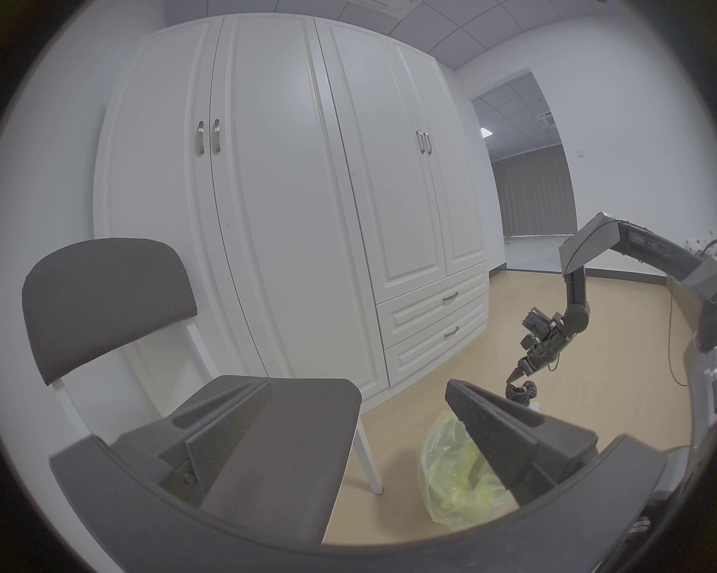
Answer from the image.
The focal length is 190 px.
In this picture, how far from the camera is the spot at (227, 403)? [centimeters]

Around 6.1cm

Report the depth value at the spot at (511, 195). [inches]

Around 136.1in

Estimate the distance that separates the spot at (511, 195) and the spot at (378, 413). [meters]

Around 5.117m

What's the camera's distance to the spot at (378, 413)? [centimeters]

Around 70.7cm

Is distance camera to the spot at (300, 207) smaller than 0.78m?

Yes

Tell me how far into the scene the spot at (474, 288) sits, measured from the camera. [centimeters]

Around 94.8cm

